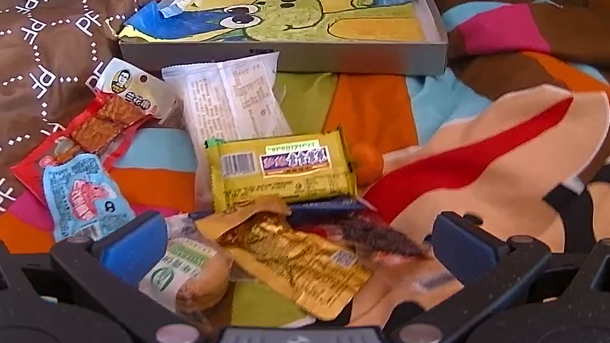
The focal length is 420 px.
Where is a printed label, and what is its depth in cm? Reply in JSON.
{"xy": [134, 93], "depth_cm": 38.0}
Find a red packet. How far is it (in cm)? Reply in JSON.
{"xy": [84, 141], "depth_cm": 33.6}
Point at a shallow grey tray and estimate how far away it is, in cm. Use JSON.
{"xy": [296, 62], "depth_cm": 40.0}
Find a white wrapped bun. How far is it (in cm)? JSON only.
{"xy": [235, 101], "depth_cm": 34.1}
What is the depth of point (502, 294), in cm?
6.3
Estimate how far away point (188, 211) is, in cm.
30.7
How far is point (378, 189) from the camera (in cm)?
31.3
